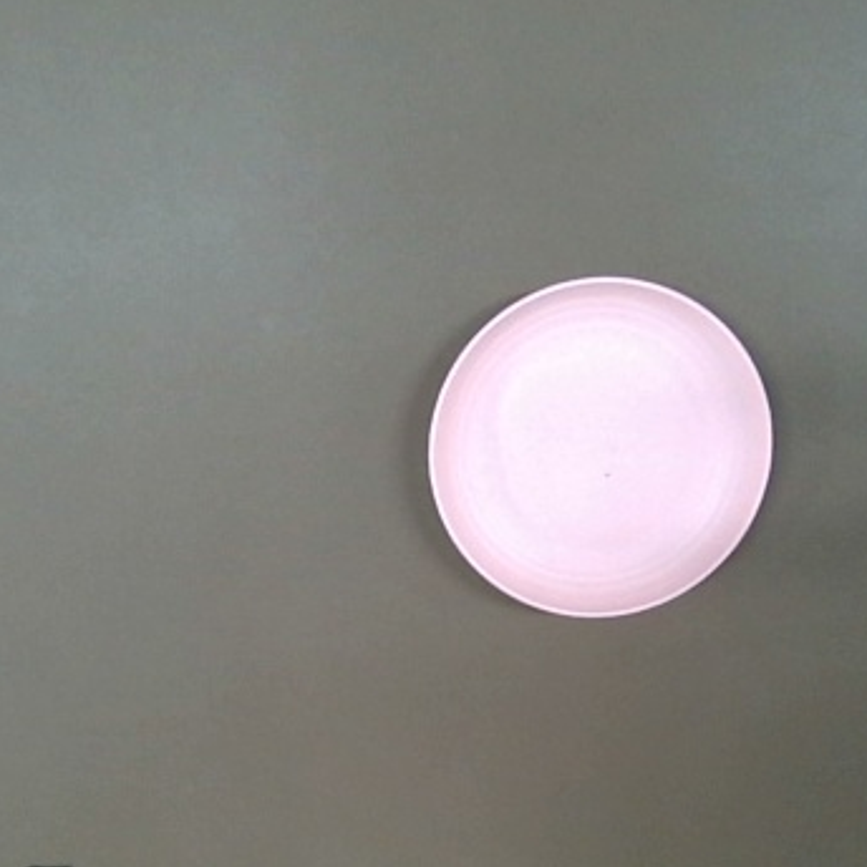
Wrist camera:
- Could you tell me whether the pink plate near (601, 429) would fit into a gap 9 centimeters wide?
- No
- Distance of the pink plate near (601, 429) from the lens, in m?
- The pink plate near (601, 429) lies at roughly 0.578 meters from the camera.
